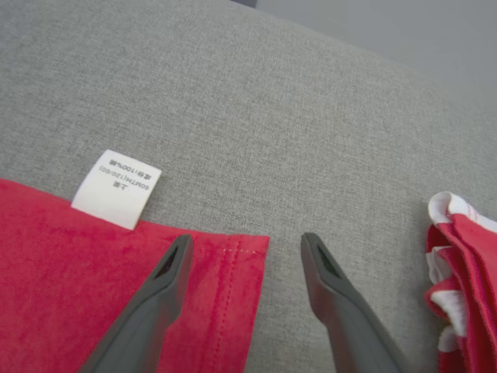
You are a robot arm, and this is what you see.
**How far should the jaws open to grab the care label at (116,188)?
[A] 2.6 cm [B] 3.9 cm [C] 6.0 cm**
[A] 2.6 cm

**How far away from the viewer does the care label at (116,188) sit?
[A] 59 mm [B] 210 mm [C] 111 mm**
[C] 111 mm

